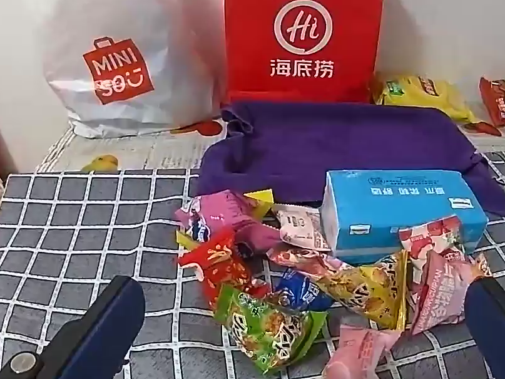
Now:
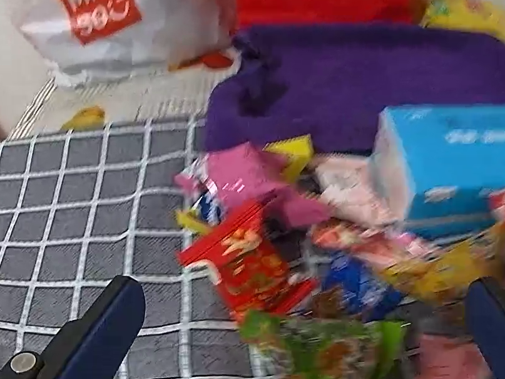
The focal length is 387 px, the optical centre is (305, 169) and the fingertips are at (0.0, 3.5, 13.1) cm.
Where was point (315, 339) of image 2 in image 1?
[262, 307]
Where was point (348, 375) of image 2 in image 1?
[283, 335]
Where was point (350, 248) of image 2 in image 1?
[296, 266]
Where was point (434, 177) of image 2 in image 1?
[357, 218]
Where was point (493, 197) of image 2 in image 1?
[401, 233]
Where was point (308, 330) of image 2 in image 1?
[258, 303]
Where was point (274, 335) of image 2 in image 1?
[236, 304]
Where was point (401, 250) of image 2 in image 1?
[333, 269]
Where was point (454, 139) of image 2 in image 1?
[376, 192]
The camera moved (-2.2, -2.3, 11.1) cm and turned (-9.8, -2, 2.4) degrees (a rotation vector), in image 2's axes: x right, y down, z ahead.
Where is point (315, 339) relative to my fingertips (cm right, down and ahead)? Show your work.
In image 1: (262, 307)
Lens distortion: noticeable, but triangulation still works here
Without the rotation = (262, 307) rotated by (9.8, 2, -2.4) degrees = (281, 237)
Disparity in y = 237 - 339 = -102 px
Pixels from centre = 237 - 169 = 68 px
Depth = (focal length × move down - pixels from centre × move ahead) / disparity = (387 × (-2.3) - 68 × 11.1) / (-102) = (-890.1 - 754.8) / (-102) = -1644.9 / (-102) = 16.1 cm
Right of the camera ≈ 0.5 cm
Down from the camera ≈ 7.6 cm
From the fingertips = (right, down, depth) - fingertips = (0.5, 7.6, 16.1) - (0.0, 3.5, 13.1) = (0.5, 4.1, 3.0) cm
Between the fingers? no
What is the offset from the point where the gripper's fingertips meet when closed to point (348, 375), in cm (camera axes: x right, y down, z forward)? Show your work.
In image 1: (283, 335)
Lens distortion: noticeable, but triangulation still works here
Without the rotation = (283, 335) rotated by (9.8, 2, -2.4) degrees = (303, 262)
Disparity in y = 262 - 375 = -113 px
Pixels from centre = 262 - 169 = 93 px
Depth = (focal length × move down - pixels from centre × move ahead) / disparity = (387 × (-2.3) - 93 × 11.1) / (-113) = (-890.1 - 1032.3) / (-113) = -1922.4 / (-113) = 17.0 cm
Right of the camera ≈ 2.1 cm
Down from the camera ≈ 10.1 cm
From the fingertips = (right, down, depth) - fingertips = (2.1, 10.1, 17.0) - (0.0, 3.5, 13.1) = (2.1, 6.6, 3.9) cm
Between the fingers? no
